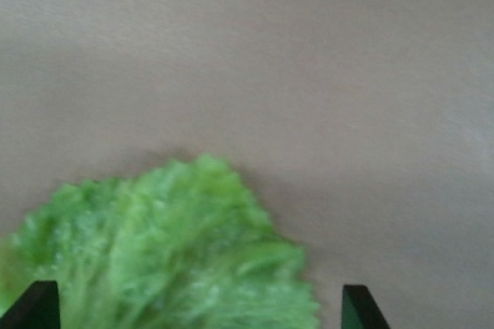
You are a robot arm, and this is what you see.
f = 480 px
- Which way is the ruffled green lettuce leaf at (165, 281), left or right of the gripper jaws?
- left
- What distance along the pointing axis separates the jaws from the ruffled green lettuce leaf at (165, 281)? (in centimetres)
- 0.5 cm
